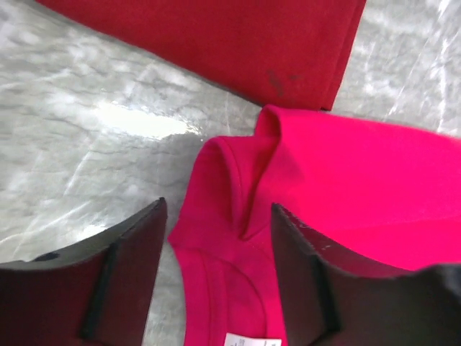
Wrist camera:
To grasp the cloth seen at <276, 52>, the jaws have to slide right.
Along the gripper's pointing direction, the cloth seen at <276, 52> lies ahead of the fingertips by 3 in.
